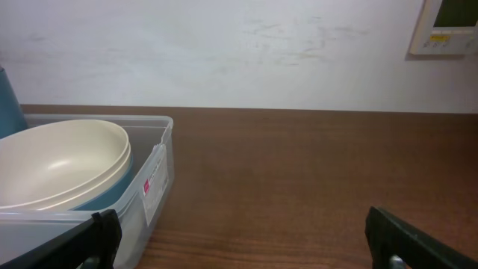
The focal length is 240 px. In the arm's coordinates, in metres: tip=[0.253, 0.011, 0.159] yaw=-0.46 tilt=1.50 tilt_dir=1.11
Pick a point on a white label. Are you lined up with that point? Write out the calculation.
White label: pixel (154, 185)
Where the gripper would land if it went straight down: below the picture
Gap right in the picture ≈ -0.097 m
Gap up in the picture ≈ 0.153 m
Picture right, in the arm's axes = (cos(yaw), sin(yaw)) = (cos(-0.46), sin(-0.46)) = (0.896, -0.444)
Picture up, in the arm's axes = (-sin(yaw), cos(yaw)) = (0.444, 0.896)
Move = gap right × picture right + gap up × picture up = -0.097 × (0.896, -0.444) + 0.153 × (0.444, 0.896) = (-0.019, 0.180) m
Goal = tip + move = (0.253, 0.011) + (-0.019, 0.180) = (0.234, 0.191) m
Distance to move = √((-0.019)² + 0.180²) = 0.181 m
Lined up (within 0.02 m)? 0.181 ≥ 0.02, so no
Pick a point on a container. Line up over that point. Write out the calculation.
Container: pixel (30, 227)
Where the gripper would land if it went straight down: below the picture
Gap right in the picture ≈ -0.174 m
Gap up in the picture ≈ 0.072 m
Picture right, in the arm's axes = (cos(yaw), sin(yaw)) = (cos(-0.46), sin(-0.46)) = (0.896, -0.444)
Picture up, in the arm's axes = (-sin(yaw), cos(yaw)) = (0.444, 0.896)
Move = gap right × picture right + gap up × picture up = -0.174 × (0.896, -0.444) + 0.072 × (0.444, 0.896) = (-0.124, 0.142) m
Goal = tip + move = (0.253, 0.011) + (-0.124, 0.142) = (0.129, 0.153) m
Distance to move = √((-0.124)² + 0.142²) = 0.189 m
Lined up to begin with (within 0.02 m)? 0.189 ≥ 0.02, so no
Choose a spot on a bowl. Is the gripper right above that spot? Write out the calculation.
Bowl: pixel (63, 156)
Where the gripper would land if it went straight down: below the picture
Gap right in the picture ≈ -0.251 m
Gap up in the picture ≈ 0.221 m
Picture right, in the arm's axes = (cos(yaw), sin(yaw)) = (cos(-0.46), sin(-0.46)) = (0.896, -0.444)
Picture up, in the arm's axes = (-sin(yaw), cos(yaw)) = (0.444, 0.896)
Move = gap right × picture right + gap up × picture up = -0.251 × (0.896, -0.444) + 0.221 × (0.444, 0.896) = (-0.127, 0.309) m
Goal = tip + move = (0.253, 0.011) + (-0.127, 0.309) = (0.126, 0.320) m
Distance to move = √((-0.127)² + 0.309²) = 0.334 m
Lined up (within 0.02 m)? 0.334 ≥ 0.02, so no
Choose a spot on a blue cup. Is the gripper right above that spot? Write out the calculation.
Blue cup: pixel (12, 119)
Where the gripper would land if it went straight down: below the picture
Gap right in the picture ≈ -0.303 m
Gap up in the picture ≈ 0.224 m
Picture right, in the arm's axes = (cos(yaw), sin(yaw)) = (cos(-0.46), sin(-0.46)) = (0.896, -0.444)
Picture up, in the arm's axes = (-sin(yaw), cos(yaw)) = (0.444, 0.896)
Move = gap right × picture right + gap up × picture up = -0.303 × (0.896, -0.444) + 0.224 × (0.444, 0.896) = (-0.172, 0.335) m
Goal = tip + move = (0.253, 0.011) + (-0.172, 0.335) = (0.081, 0.346) m
Distance to move = √((-0.172)² + 0.335²) = 0.377 m
Lined up (within 0.02 m)? 0.377 ≥ 0.02, so no
